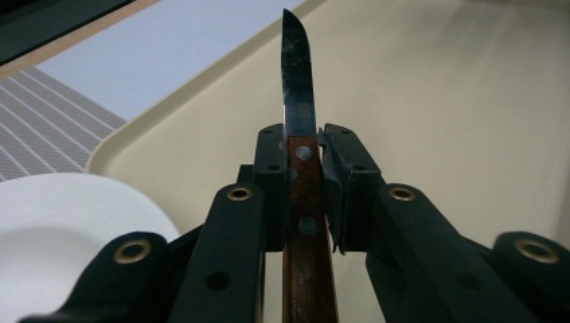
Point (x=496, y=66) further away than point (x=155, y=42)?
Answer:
No
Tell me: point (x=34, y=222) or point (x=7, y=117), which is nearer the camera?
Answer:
point (x=34, y=222)
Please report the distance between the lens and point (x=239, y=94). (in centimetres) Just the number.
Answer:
24.6
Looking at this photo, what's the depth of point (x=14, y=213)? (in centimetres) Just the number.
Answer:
15.6
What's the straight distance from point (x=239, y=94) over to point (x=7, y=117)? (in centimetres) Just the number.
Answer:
21.7
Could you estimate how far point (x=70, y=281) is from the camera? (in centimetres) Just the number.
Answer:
14.6
